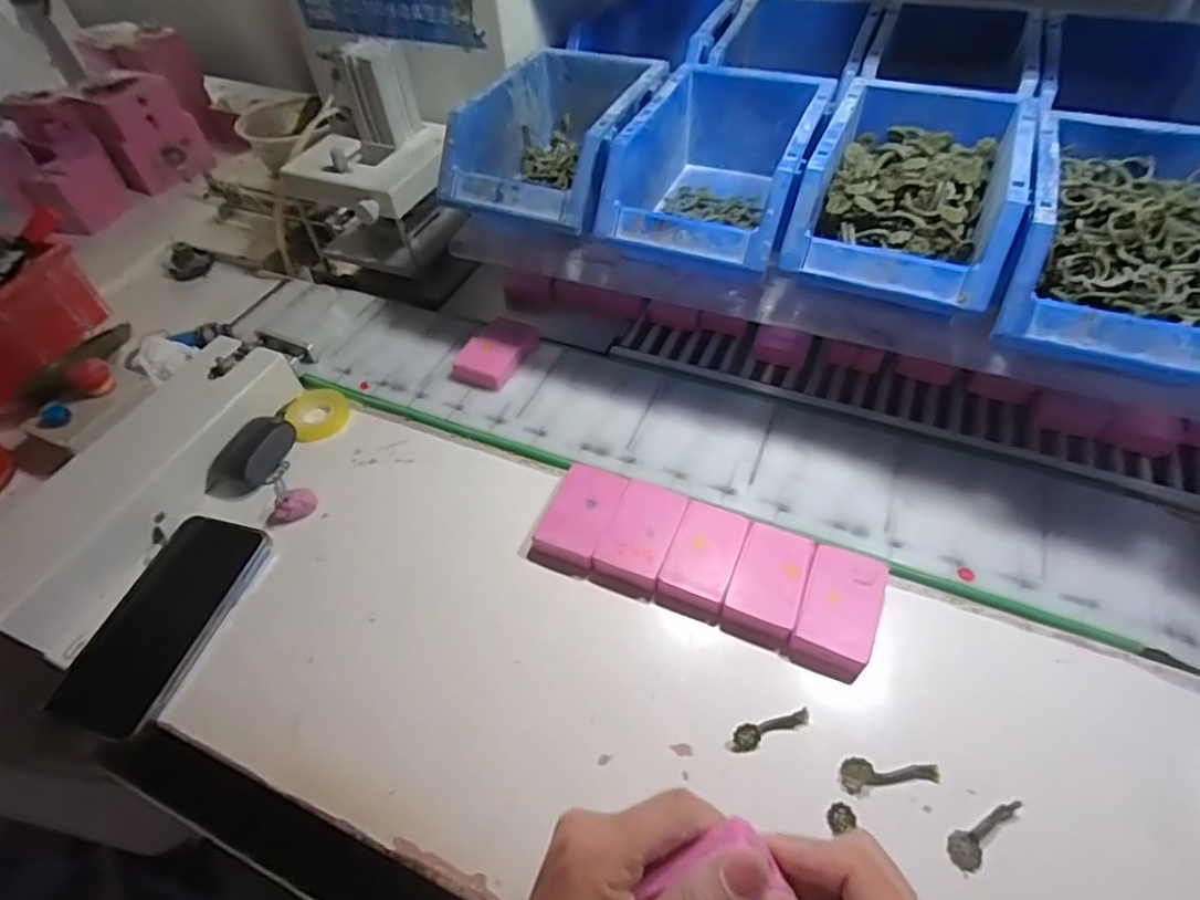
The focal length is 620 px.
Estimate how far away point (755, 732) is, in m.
0.343
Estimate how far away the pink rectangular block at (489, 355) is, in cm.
54.0
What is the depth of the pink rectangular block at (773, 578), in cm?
40.0
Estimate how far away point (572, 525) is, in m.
0.428
